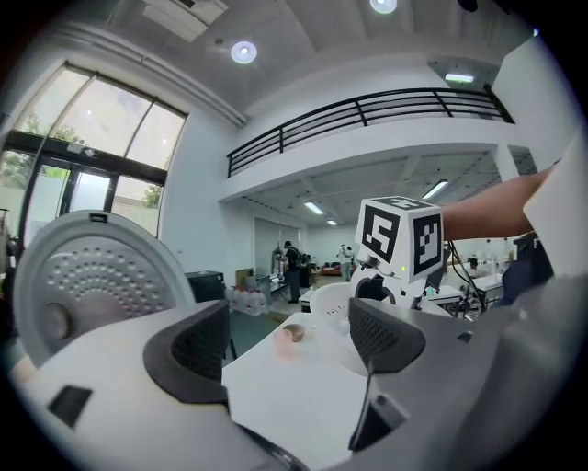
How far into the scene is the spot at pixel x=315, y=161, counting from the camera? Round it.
204 cm
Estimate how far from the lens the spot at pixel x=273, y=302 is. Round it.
378 cm
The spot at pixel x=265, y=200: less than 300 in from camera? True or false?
true
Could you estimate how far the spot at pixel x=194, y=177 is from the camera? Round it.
259 cm
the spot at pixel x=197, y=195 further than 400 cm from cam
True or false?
false
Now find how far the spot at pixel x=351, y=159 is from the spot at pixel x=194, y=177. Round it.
311 cm
